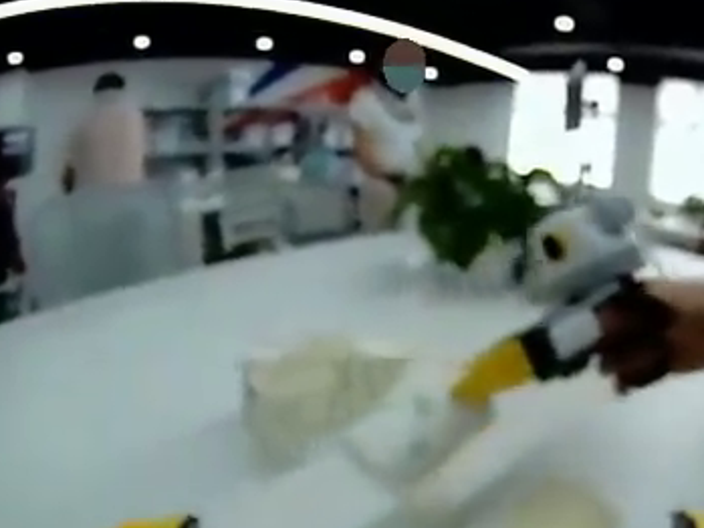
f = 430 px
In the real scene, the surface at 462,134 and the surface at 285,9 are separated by 349.9 centimetres, point to point.
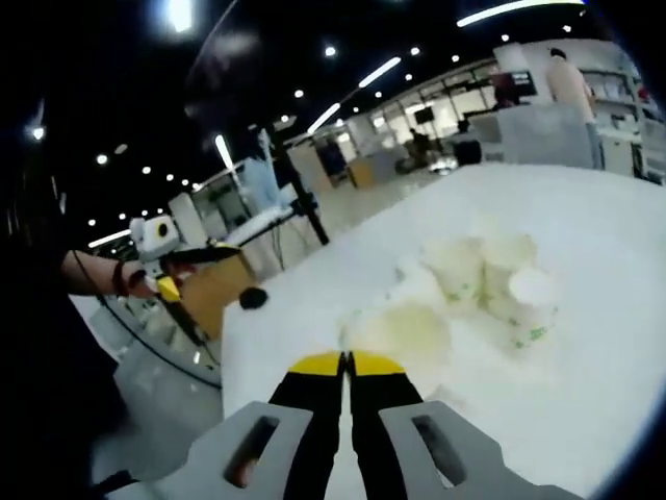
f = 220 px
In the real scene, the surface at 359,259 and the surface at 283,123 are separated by 555.0 centimetres, point to point.
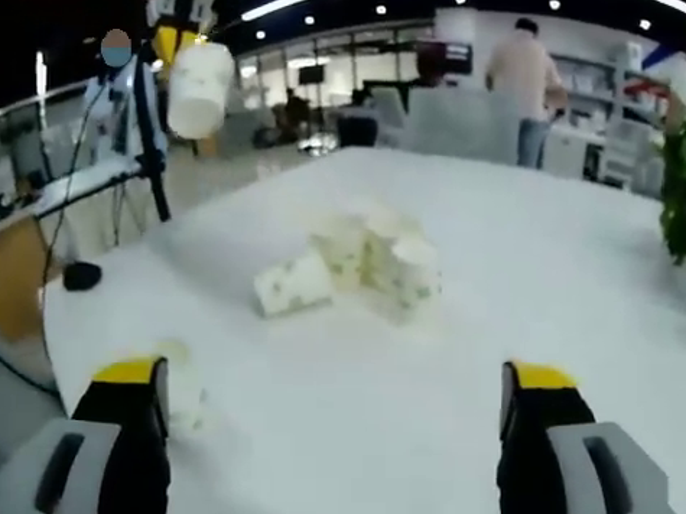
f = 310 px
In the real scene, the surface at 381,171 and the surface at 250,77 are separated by 566.8 centimetres, point to point.
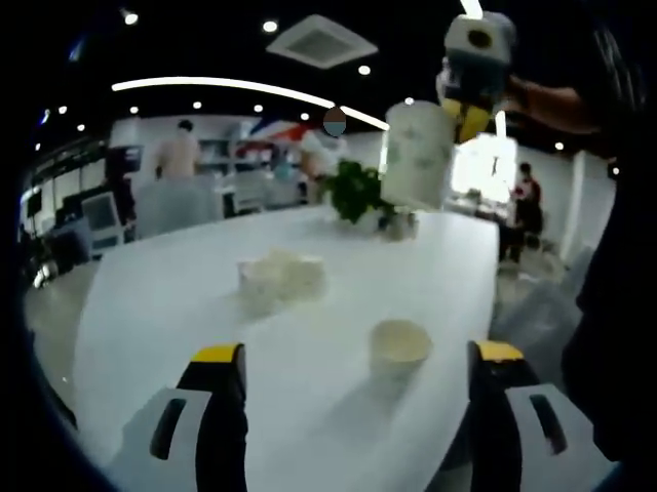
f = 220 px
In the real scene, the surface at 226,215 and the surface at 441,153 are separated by 303.6 centimetres, point to point.
